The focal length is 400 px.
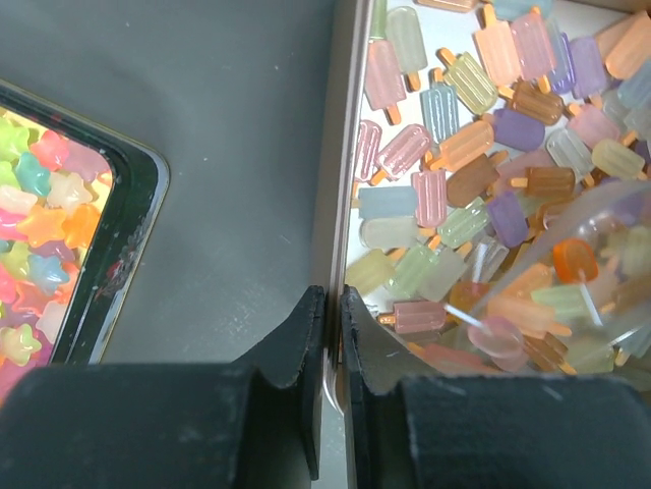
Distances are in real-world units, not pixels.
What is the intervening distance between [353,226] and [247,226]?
5.8 centimetres

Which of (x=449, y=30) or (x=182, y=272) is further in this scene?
(x=182, y=272)

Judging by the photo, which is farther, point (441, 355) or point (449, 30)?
point (441, 355)

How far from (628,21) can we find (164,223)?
0.250 meters

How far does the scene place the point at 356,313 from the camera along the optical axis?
0.115 m

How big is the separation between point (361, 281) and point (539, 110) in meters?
0.119

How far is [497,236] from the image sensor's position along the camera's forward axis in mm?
200

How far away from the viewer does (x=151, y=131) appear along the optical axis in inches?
7.81

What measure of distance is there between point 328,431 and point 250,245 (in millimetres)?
108

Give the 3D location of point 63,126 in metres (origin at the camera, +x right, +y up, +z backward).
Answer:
(-0.101, 0.045, -0.148)

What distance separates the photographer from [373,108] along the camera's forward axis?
18.0cm

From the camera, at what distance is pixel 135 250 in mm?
203

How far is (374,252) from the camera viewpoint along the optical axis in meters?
0.192

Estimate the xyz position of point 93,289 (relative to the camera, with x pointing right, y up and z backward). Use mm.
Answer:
(-103, -19, -171)

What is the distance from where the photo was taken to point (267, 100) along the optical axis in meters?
0.198

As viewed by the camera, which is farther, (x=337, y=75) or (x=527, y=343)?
(x=527, y=343)

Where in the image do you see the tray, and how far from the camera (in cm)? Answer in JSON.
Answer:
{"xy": [347, 153], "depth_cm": 12.2}

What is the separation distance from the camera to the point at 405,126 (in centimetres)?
18.3
